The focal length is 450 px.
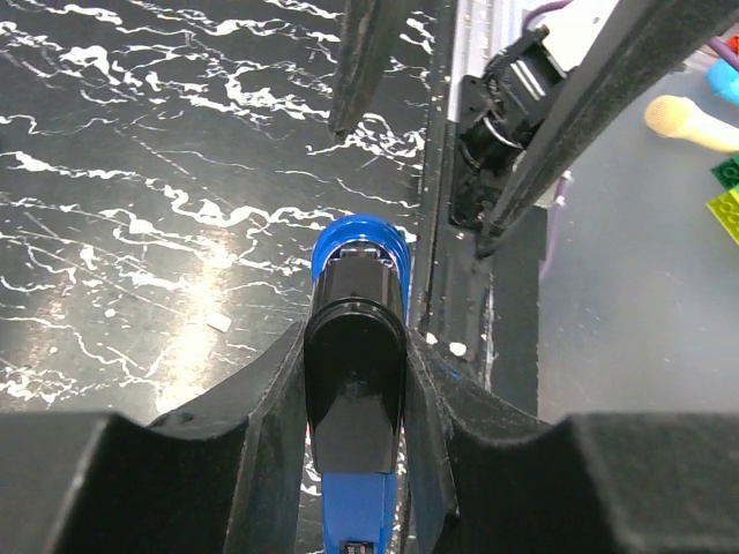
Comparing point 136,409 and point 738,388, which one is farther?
point 738,388

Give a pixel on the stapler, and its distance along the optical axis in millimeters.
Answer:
(353, 346), 118 millimeters

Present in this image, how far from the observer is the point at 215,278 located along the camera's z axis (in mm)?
402

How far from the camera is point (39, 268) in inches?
14.59

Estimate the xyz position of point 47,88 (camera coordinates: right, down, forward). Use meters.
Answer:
(-0.293, -0.180, 0.418)

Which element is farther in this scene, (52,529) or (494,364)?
(494,364)

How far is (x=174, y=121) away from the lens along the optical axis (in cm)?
43.7

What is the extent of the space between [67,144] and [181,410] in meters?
0.430

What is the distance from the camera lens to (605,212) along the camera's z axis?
20.87 inches

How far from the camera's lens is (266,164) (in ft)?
1.465

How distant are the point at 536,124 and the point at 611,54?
331 millimetres

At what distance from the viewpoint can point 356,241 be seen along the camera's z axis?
163mm

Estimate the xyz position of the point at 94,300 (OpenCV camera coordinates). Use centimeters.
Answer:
(-22.2, 1.7, 37.3)

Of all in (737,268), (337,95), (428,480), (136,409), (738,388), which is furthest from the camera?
(737,268)

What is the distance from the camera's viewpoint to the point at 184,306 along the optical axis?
15.30 inches

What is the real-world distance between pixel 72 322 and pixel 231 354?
130mm

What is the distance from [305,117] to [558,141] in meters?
0.409

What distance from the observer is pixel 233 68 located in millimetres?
471
